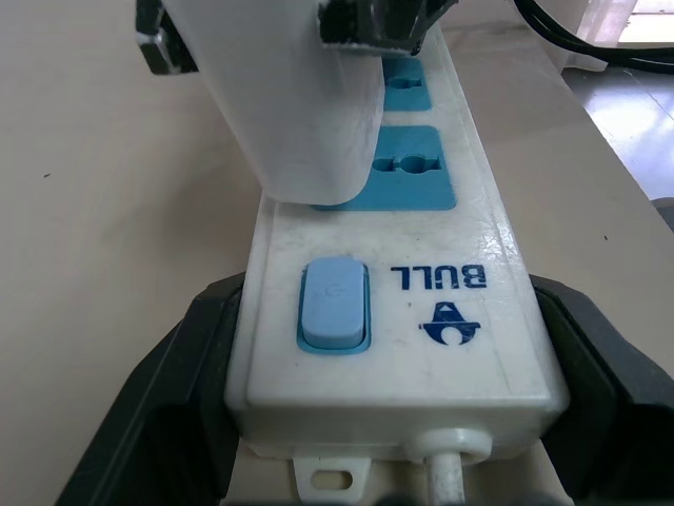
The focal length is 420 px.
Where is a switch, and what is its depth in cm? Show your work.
Pixel: (335, 305)
Opposite edges: (300, 301), (365, 304)
Apparent size = √((365 - 300)² + (304 - 301)²) = 65 px
Actual size ≈ 1.2 cm
Depth = focal length · actual size / apparent size = 420 · 1.2 / 65 = 7.8 cm
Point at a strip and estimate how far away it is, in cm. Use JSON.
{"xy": [442, 286], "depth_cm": 8.0}
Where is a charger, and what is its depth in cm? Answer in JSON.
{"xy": [300, 117], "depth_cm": 6.3}
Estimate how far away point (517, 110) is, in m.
0.169
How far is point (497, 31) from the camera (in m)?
0.212
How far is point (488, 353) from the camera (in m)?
0.070
